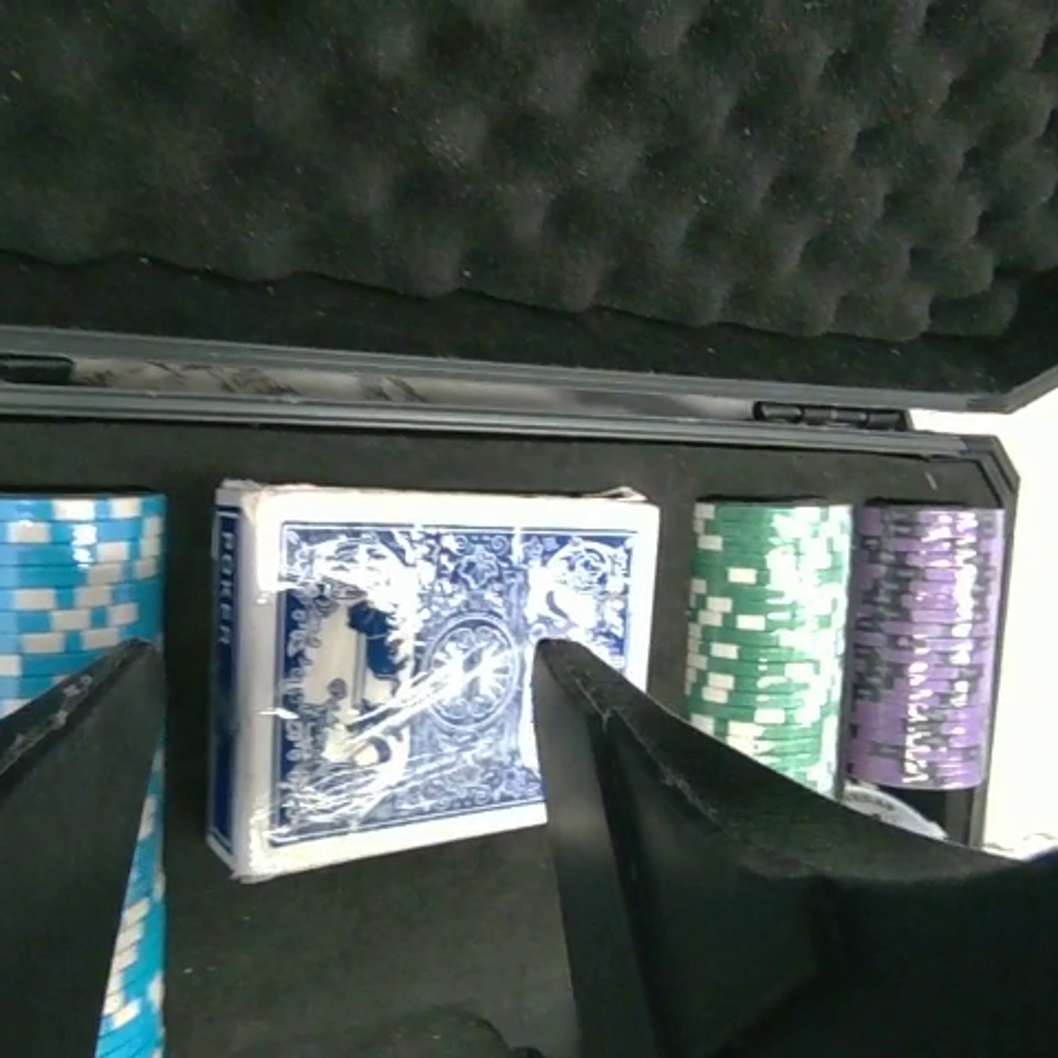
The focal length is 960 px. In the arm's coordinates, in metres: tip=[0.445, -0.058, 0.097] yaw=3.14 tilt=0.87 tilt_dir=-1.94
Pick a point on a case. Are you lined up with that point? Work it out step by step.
Case: pixel (799, 214)
Where the gripper would land if it went straight down: (305, 638)
Offset right in the image ≈ 0.108 m
Offset up in the image ≈ 0.084 m
Image right, in the arm's axes = (cos(yaw), sin(yaw)) = (cos(3.14), sin(3.14)) = (-1.000, 0.002)
Image up, in the arm's axes = (-sin(yaw), cos(yaw)) = (-0.002, -1.000)
Move = offset right · image right + offset up · image up = 0.108 · (-1.000, 0.002) + 0.084 · (-0.002, -1.000) = (-0.108, -0.084) m
Target = tip + move = (0.445, -0.058) + (-0.108, -0.084) = (0.337, -0.142) m
Length of the move = √((-0.108)² + (-0.084)²) = 0.137 m
Lined up (within 0.02 m)? 0.137 ≥ 0.02, so no
